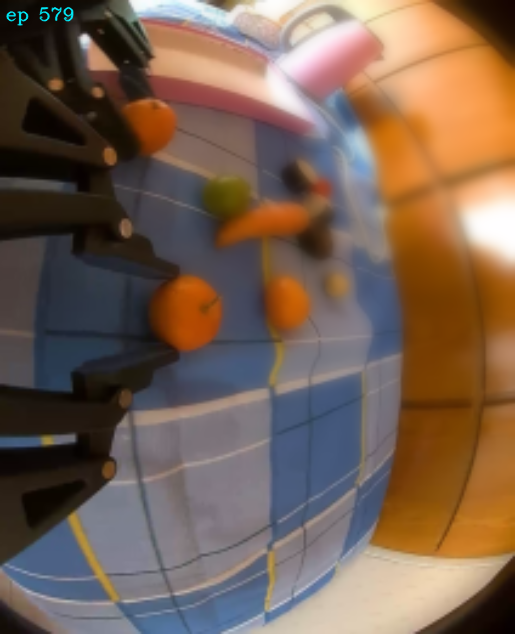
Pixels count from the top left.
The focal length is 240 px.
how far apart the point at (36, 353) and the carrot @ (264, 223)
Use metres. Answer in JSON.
{"result_m": 0.167}
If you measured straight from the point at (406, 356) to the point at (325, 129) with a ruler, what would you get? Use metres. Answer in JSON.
{"result_m": 0.414}
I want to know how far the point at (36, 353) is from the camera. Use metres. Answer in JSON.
{"result_m": 0.086}
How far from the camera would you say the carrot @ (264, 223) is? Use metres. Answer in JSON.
{"result_m": 0.171}
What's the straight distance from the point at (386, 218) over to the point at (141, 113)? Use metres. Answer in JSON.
{"result_m": 0.465}
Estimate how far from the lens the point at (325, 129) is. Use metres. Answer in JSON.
{"result_m": 0.295}
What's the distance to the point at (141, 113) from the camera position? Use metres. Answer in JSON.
{"result_m": 0.094}
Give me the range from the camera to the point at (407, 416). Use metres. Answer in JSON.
{"result_m": 0.337}
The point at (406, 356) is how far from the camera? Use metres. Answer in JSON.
{"result_m": 0.357}
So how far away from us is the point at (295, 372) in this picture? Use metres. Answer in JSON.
{"result_m": 0.192}
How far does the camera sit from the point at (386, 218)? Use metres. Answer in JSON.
{"result_m": 0.394}
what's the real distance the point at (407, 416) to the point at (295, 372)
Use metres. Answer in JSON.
{"result_m": 0.331}
